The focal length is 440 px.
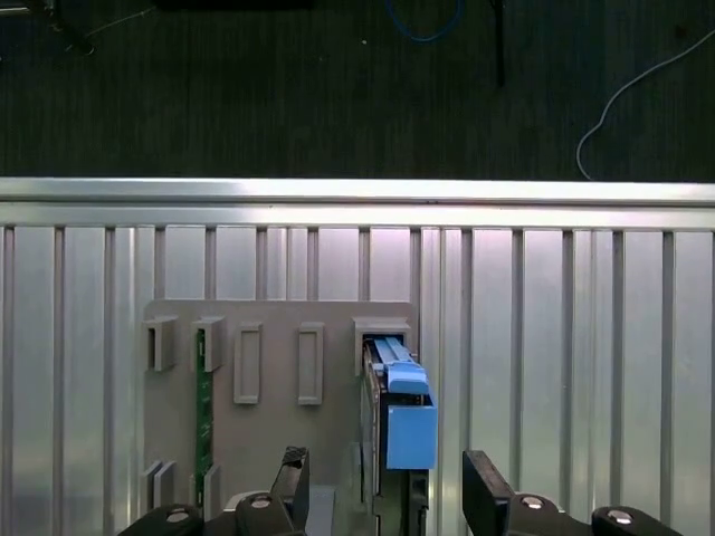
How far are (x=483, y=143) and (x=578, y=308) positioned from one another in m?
0.884

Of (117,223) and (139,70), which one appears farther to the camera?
(139,70)

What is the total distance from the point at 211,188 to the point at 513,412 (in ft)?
0.958

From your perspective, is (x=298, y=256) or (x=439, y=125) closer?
(x=298, y=256)

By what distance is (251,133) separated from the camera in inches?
44.30

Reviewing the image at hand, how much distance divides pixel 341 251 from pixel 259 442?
0.158 m

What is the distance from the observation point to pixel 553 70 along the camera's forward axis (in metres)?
1.147

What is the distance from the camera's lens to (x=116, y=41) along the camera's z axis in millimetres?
1122

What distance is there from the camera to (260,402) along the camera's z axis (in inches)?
13.11

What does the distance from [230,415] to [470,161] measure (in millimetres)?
972

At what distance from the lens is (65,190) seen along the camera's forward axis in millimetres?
337

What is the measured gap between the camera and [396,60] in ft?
3.718

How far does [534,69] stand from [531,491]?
3.660 feet

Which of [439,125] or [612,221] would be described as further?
[439,125]

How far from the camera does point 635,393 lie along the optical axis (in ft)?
1.127

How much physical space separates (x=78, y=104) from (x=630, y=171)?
56.78 inches

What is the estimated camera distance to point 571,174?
1.140 meters

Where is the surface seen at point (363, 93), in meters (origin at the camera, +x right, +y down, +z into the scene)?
(0.014, -0.463, 1.131)

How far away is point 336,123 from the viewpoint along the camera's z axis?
44.42 inches

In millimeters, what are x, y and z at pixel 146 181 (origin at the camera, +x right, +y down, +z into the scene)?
(-162, -71, 338)

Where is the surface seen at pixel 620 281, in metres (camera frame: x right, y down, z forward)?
(0.206, 0.007, 0.345)
